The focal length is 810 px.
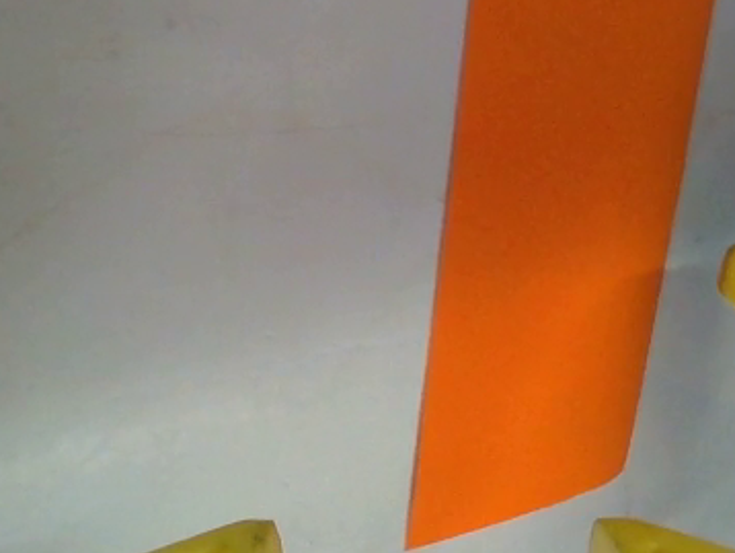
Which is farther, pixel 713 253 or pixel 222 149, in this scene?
pixel 713 253

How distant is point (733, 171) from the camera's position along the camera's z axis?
0.276m

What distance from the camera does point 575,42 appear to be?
20.7cm

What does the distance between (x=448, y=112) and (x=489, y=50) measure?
19 mm

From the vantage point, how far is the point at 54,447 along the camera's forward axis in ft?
0.485

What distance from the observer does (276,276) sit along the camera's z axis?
6.60 inches

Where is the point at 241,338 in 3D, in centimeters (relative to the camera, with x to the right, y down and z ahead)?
(-2.5, 1.2, 16.6)

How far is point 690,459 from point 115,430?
237 millimetres

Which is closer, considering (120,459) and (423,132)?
(120,459)

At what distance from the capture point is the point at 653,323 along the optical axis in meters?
0.266

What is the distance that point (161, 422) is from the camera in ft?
0.524

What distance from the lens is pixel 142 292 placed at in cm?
15.1

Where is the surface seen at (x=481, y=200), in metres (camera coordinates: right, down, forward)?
(0.029, -0.019, 0.200)

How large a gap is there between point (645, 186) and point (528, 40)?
0.240 ft

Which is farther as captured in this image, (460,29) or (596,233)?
(596,233)

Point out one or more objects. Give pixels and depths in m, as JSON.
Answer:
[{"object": "paper", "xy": [565, 161], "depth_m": 0.216}]

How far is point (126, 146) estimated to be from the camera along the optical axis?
14.2 centimetres

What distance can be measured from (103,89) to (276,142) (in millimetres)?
35
